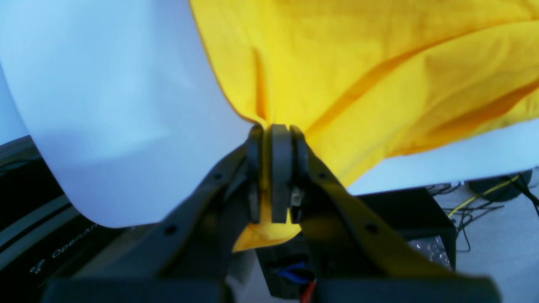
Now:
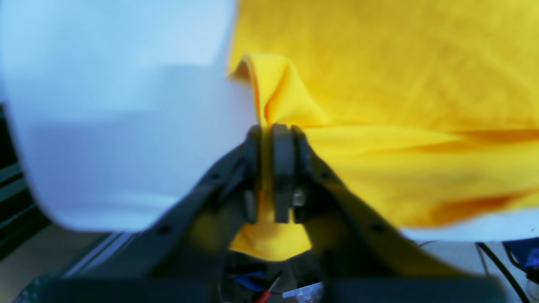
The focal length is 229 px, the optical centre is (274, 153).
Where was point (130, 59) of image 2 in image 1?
[126, 63]
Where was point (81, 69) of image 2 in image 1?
[89, 83]
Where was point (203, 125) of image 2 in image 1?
[200, 110]
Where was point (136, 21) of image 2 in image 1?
[123, 26]
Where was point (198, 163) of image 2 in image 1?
[203, 149]
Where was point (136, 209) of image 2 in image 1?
[158, 207]
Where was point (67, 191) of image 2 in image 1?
[99, 201]
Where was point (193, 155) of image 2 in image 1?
[197, 142]
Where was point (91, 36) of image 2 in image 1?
[90, 51]
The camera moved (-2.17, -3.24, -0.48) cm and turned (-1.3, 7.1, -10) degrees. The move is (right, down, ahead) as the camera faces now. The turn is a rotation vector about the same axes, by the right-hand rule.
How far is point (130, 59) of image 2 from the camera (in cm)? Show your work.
Same point in image 1: (126, 63)
Lens distortion: small
Without the rotation = (126, 63) rotated by (1.3, -7.1, 10) degrees = (101, 19)
Parallax in y = 19 - 59 = -40 px
Pixels from centre = 19 - 153 = -134 px
Depth = (focal length · move down - pixels from centre · move ahead) / parallax = (229 · (-3.24) - (-134) · (-0.48)) / (-40) = (-741.96 - 64.32) / (-40) = -806.28 / (-40) = 20.2 cm
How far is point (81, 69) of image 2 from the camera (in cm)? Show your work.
Same point in image 1: (89, 83)
Lens distortion: small
Without the rotation = (89, 83) rotated by (1.3, -7.1, 10) degrees = (53, 31)
Parallax in y = 31 - 69 = -38 px
Pixels from centre = 31 - 153 = -122 px
Depth = (focal length · move down - pixels from centre · move ahead) / parallax = (229 · (-3.24) - (-122) · (-0.48)) / (-38) = (-741.96 - 58.56) / (-38) = -800.52 / (-38) = 21.1 cm
